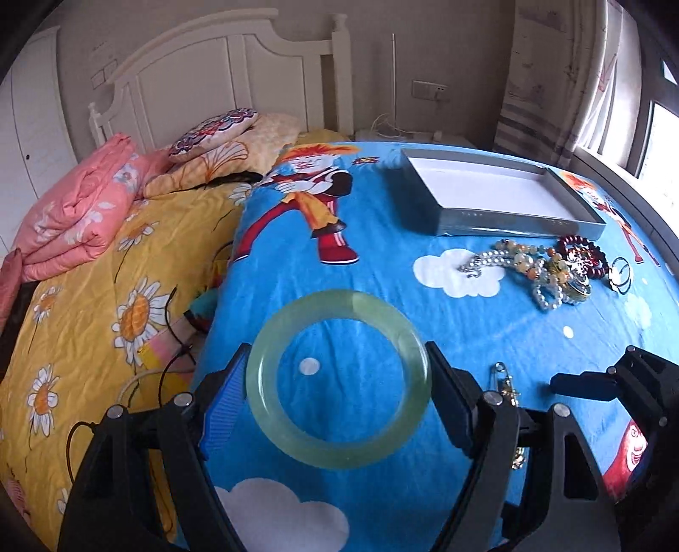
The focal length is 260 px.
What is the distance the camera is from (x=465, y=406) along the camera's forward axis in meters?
0.067

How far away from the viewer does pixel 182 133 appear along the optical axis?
991 mm

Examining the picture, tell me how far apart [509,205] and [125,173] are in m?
1.104

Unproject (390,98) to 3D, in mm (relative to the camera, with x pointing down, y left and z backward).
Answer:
(-761, -216, -893)

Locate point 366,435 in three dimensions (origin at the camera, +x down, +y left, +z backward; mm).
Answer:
(87, -15, -128)

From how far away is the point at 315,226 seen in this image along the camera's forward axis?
0.259 metres

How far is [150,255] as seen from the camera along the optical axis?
0.498 metres

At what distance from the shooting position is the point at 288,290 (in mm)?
204

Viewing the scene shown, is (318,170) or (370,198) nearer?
(370,198)

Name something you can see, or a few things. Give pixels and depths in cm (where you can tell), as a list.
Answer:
- blue cartoon blanket [374,238]: 24.3 cm
- folded pink quilt [81,208]
- pale green jade bangle [338,387]

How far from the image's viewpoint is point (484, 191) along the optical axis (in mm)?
302

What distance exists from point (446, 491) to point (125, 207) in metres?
1.034

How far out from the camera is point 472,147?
2.911ft

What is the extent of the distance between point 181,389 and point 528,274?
441 millimetres

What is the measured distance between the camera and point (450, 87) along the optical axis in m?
0.838

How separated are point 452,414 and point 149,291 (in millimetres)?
532

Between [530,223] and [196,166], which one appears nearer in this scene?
[530,223]
